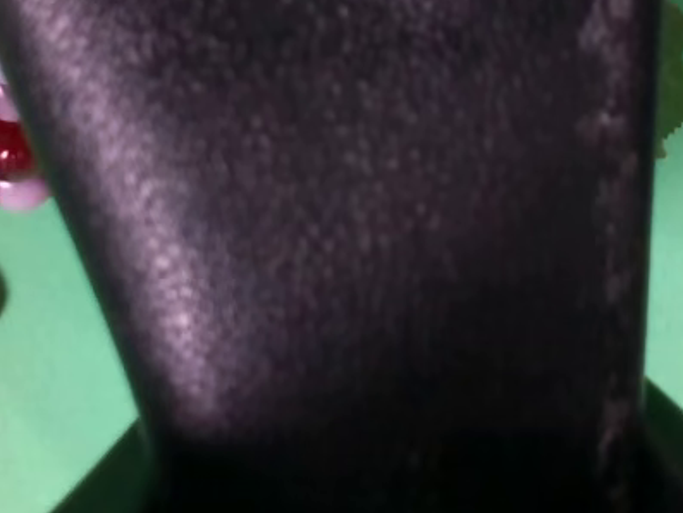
1. Compute the depth of the point at x=252, y=445 in camera coordinates.
0.089 m
2. What's the z-distance of the point at x=412, y=398 from the camera?
0.088 m
3. Tell me the distance between the camera and the point at x=427, y=129.
0.079 m
